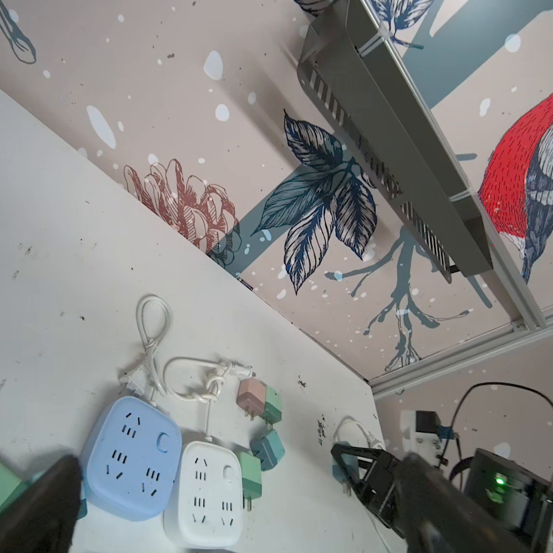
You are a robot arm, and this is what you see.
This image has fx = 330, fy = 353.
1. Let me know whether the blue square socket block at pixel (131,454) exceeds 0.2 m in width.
no
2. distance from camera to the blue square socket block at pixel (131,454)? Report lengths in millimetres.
Estimated at 336 mm.
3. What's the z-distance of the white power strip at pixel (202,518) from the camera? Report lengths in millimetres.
Close to 358 mm.
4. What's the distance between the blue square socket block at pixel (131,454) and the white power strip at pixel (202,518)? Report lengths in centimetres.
I'd say 10.7 cm.
